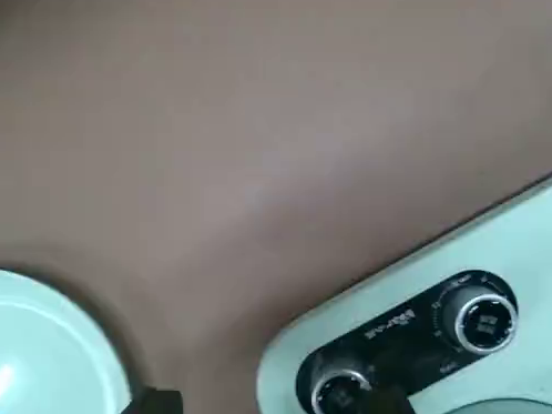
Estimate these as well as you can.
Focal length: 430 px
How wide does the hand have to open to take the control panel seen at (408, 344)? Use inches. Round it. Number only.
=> 2
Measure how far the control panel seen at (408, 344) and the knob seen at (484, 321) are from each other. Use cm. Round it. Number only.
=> 4
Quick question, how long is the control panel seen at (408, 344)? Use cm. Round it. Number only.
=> 13
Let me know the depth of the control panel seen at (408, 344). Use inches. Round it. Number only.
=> 9
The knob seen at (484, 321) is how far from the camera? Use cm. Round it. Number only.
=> 21
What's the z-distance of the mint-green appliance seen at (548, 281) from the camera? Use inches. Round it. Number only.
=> 9
